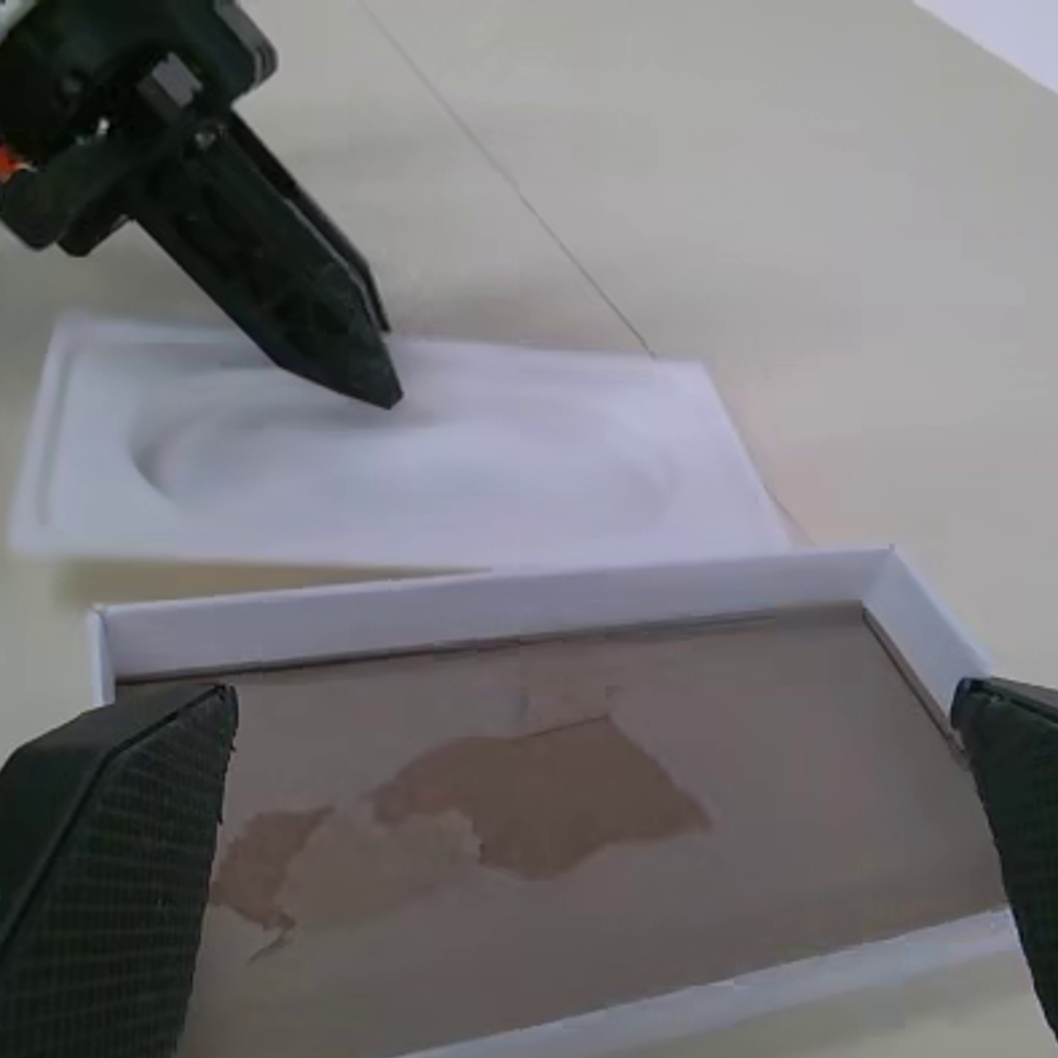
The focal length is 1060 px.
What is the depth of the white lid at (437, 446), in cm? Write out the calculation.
True size ≈ 18.4 cm
Opposite edges: (30, 436), (745, 455)
Size in the image = √((745 - 30)² + (455 - 436)²) = 715 px
Depth = focal length × true size / size in the image = 1060 × 18.4 / 715 = 27.3 cm
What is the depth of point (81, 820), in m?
0.067
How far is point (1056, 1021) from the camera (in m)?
0.082
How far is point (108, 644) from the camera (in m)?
0.203
